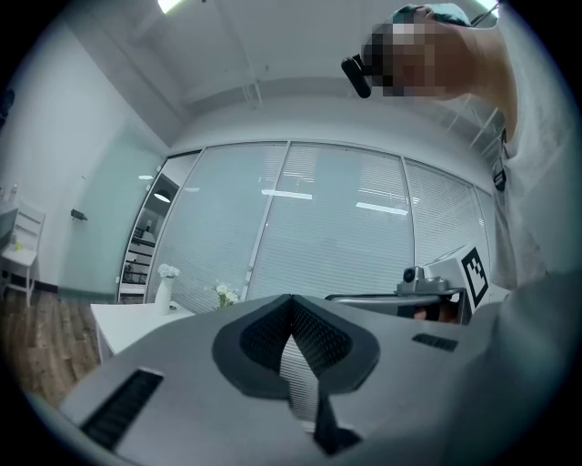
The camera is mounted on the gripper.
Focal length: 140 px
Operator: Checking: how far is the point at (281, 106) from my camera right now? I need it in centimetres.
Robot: 146
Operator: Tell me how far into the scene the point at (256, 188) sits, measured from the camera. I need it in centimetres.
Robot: 107
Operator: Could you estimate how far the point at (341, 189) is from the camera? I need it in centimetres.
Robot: 97
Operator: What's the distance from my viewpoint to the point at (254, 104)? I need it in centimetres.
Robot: 158
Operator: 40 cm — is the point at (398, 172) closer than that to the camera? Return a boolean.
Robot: False
